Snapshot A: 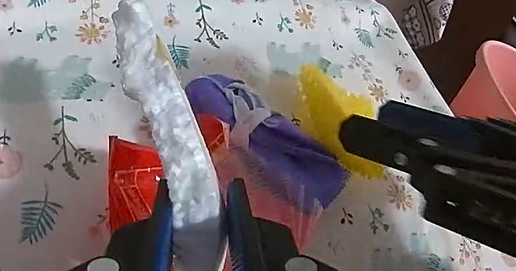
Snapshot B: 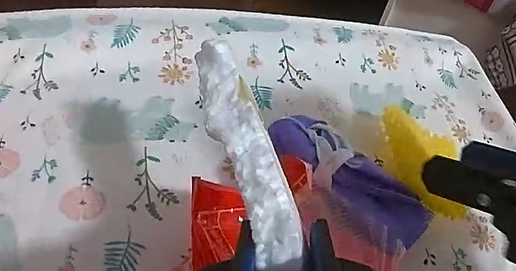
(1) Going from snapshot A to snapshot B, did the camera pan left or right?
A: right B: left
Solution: B: left
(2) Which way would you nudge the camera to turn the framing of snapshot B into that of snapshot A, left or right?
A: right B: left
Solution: A: right
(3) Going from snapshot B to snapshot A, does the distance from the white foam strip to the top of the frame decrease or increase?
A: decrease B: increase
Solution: A: decrease
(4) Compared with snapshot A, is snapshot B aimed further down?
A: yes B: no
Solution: B: no
